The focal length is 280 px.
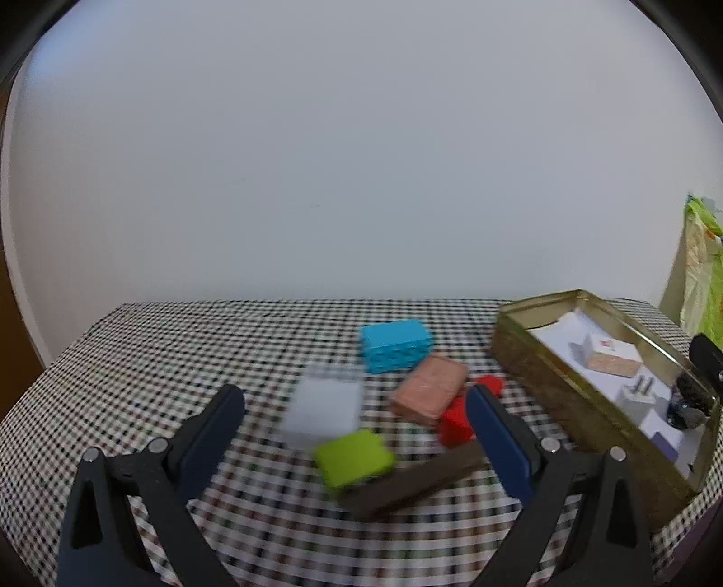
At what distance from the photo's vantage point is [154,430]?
183 millimetres

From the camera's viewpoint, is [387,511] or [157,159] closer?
[387,511]

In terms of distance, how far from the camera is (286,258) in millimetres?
389

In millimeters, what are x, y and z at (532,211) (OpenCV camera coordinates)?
(263, -137, 330)

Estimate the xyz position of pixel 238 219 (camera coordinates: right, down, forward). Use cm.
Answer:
(-16.8, -12.3, 36.7)

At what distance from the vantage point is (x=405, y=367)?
262mm

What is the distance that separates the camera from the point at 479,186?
32.6cm

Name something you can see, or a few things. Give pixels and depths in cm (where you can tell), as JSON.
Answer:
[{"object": "blue brick", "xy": [395, 345], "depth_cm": 24.9}, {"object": "dark brown bar", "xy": [414, 483]}, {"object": "clear white box", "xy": [323, 408]}, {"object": "table", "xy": [158, 342], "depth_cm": 31.2}, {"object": "green block", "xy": [355, 456], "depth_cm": 15.8}, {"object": "red brick", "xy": [460, 417]}]

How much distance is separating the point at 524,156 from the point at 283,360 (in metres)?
0.415

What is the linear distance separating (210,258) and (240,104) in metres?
0.242

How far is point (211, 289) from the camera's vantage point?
41.8cm

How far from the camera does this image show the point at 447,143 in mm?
305

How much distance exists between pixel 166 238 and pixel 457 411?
0.478 m

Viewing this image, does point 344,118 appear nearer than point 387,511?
No

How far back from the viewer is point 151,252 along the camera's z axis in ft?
1.293

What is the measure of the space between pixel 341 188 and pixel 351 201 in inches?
0.90

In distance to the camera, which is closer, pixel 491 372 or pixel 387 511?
pixel 387 511

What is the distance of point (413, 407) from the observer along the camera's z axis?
19.6cm
